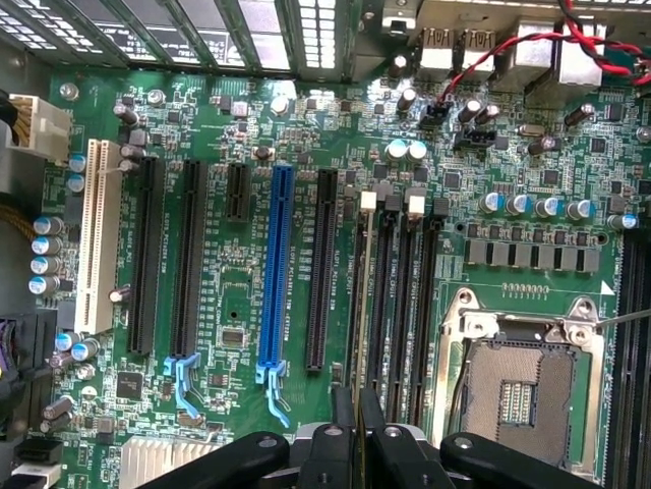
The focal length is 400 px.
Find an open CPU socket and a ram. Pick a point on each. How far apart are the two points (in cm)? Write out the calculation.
Open CPU socket: pixel (525, 392), depth ≈ 18.6 cm
Ram: pixel (356, 306), depth ≈ 18.8 cm
Gap across the image ≈ 8.9 cm
Depth gap = 18.8 - 18.6 = 0.2 cm
Straight-line distance = sqrt(gap across the image^2 + depth gap^2) = sqrt(8.9^2 + 0.2^2) = 8.9 cm
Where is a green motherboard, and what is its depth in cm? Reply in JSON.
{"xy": [539, 164], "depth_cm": 18.7}
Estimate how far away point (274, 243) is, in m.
0.181
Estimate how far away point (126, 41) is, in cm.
19.0
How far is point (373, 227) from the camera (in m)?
0.186
